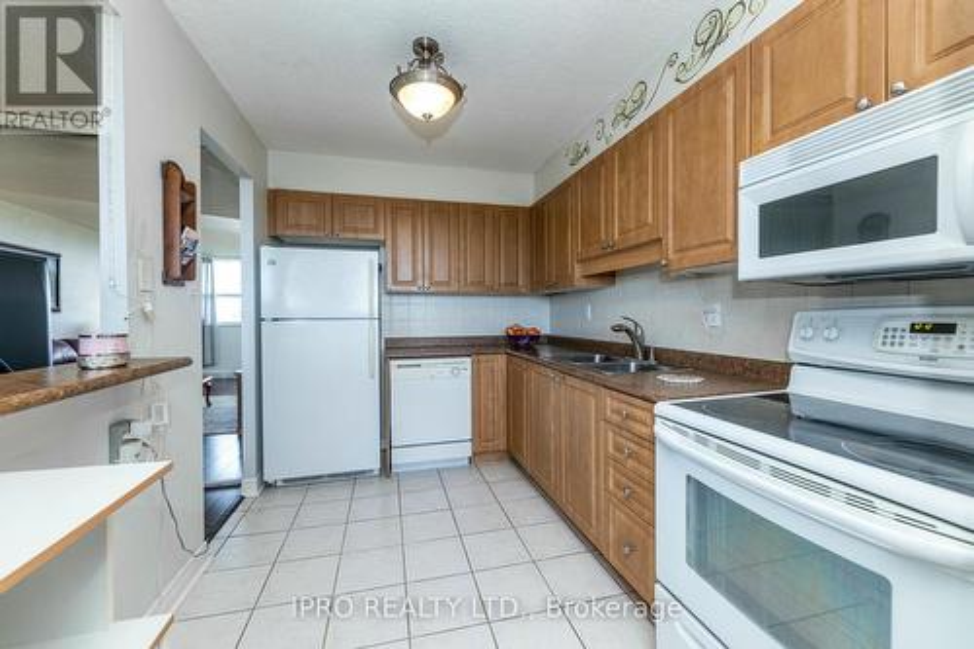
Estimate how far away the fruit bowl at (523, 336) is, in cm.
368.9
